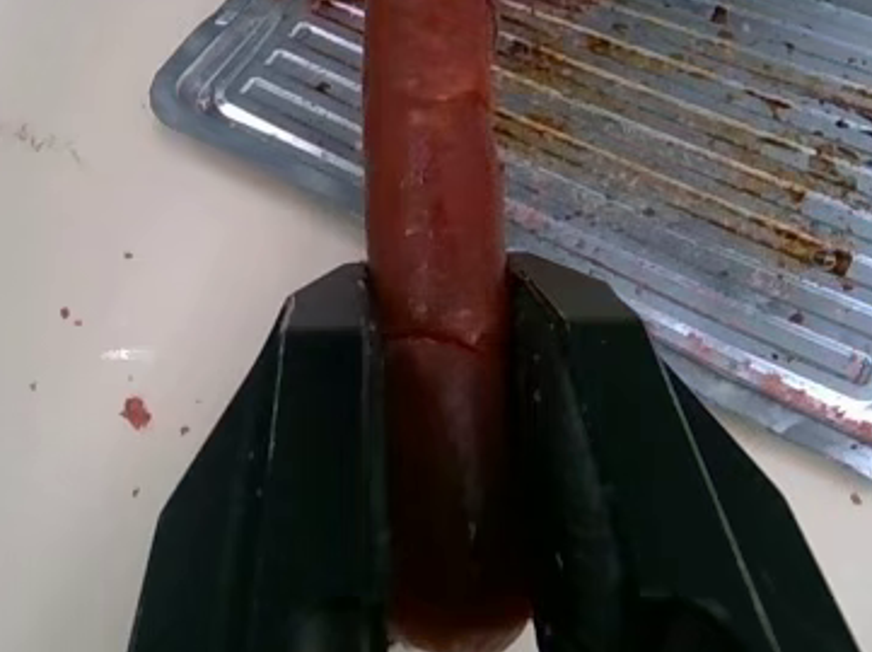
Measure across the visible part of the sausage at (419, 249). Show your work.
True size ≈ 1.3 cm
Endpoints: (367, 252), (503, 246)
Size in the image = √((503 − 367)² + (252 − 246)²) = 136 px
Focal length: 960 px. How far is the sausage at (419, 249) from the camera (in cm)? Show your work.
Distance from the camera = focal length × true size ÷ size in the image = 960 × 1.3 ÷ 136 = 9.2 cm
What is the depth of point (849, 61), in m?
0.262
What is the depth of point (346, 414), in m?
0.068
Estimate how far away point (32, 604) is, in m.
0.220
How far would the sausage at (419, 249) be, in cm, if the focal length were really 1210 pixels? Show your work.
Distance from the camera = focal length × true size ÷ size in the image = 1210 × 1.3 ÷ 136 = 11.6 cm
